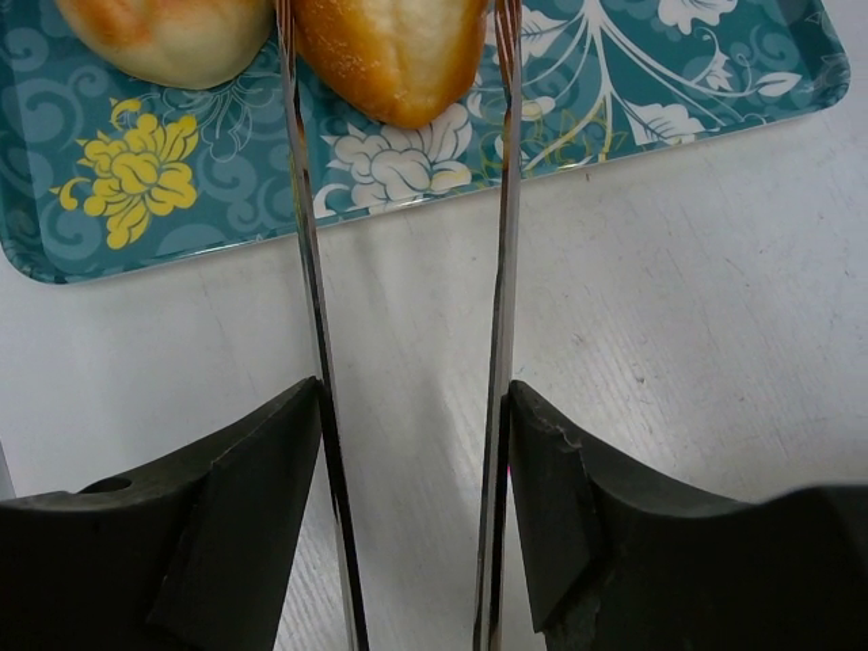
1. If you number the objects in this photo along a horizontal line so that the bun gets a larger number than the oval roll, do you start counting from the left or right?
right
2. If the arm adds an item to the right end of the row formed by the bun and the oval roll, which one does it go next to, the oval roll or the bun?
the oval roll
